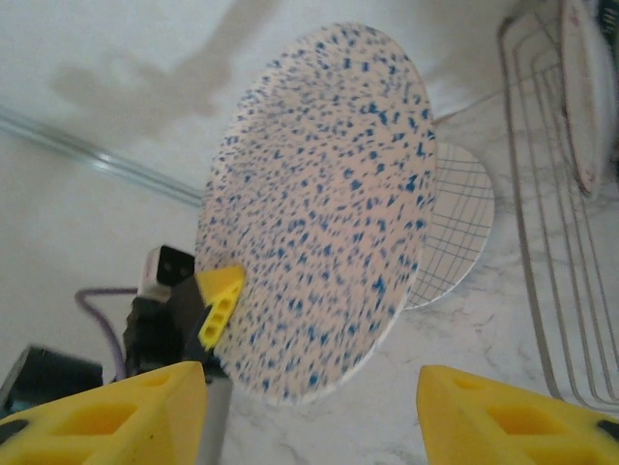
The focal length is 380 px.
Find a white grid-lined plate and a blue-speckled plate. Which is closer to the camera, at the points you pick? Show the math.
White grid-lined plate: at (456, 237), depth ≈ 49.8 cm
Blue-speckled plate: at (319, 198), depth ≈ 24.2 cm
Depths: 24.2 < 49.8
Closer: blue-speckled plate
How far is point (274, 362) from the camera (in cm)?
24.5
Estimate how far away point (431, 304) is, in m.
0.50
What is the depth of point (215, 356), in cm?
30.0
